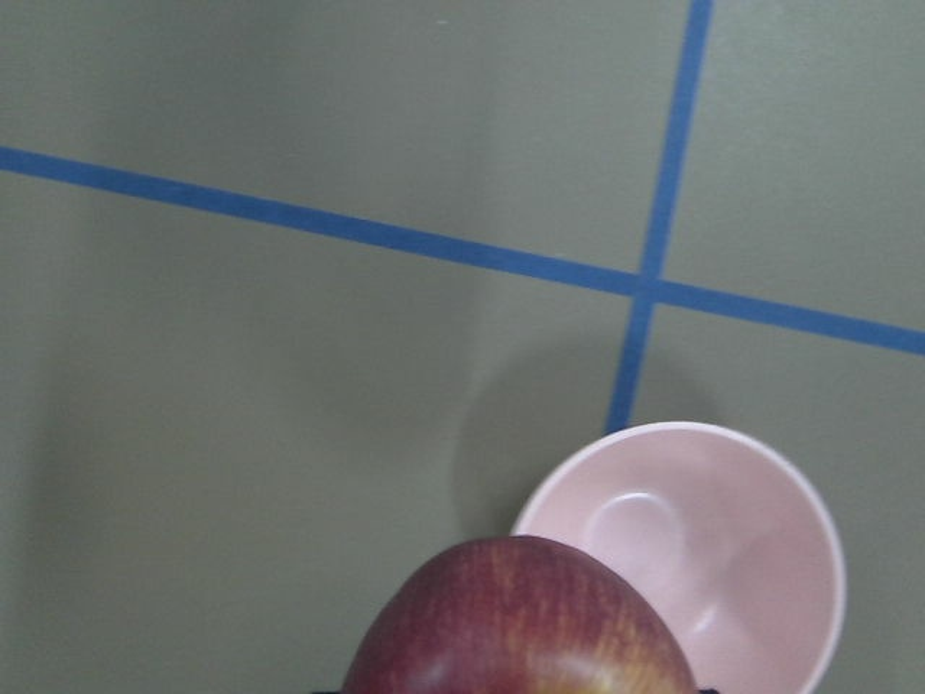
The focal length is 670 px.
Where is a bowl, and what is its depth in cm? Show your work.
Pixel: (714, 527)
Opposite edges: (589, 445), (834, 647)
Apparent size = √((834 - 589)² + (647 - 445)²) = 318 px
Actual size ≈ 13.3 cm
Depth = focal length · actual size / apparent size = 670 · 13.3 / 318 = 28.0 cm
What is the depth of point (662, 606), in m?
0.288
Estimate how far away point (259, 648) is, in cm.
29.5
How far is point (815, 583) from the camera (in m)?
0.278
